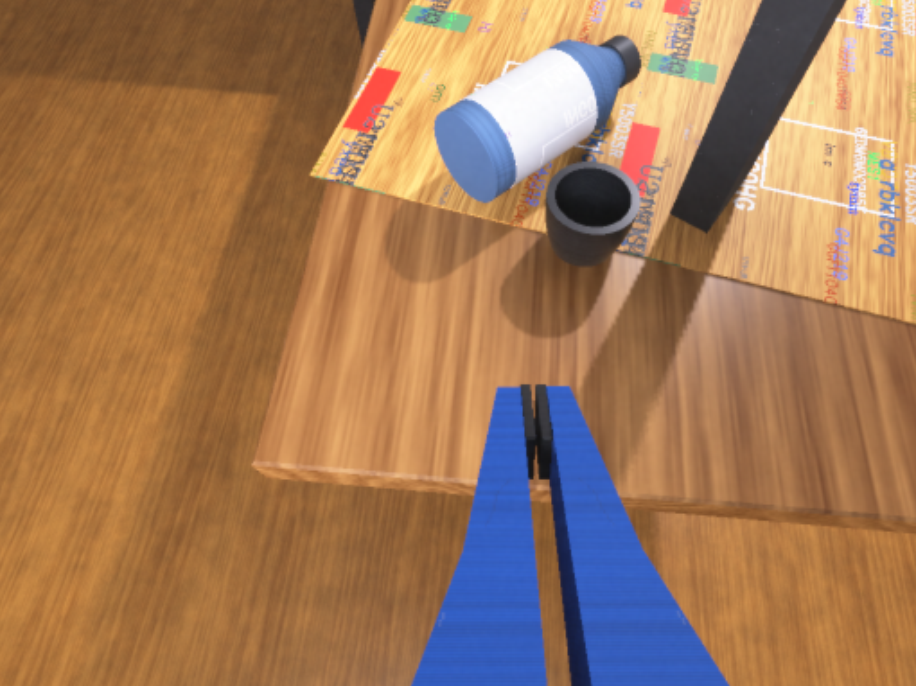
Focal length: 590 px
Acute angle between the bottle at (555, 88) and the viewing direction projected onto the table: 54 degrees
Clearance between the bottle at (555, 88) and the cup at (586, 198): 0.8 inches
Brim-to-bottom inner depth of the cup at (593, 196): 1.4 inches
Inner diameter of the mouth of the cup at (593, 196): 1.7 inches
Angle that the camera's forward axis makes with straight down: 28 degrees
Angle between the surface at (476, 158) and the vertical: 0 degrees
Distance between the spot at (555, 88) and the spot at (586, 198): 2.5 inches
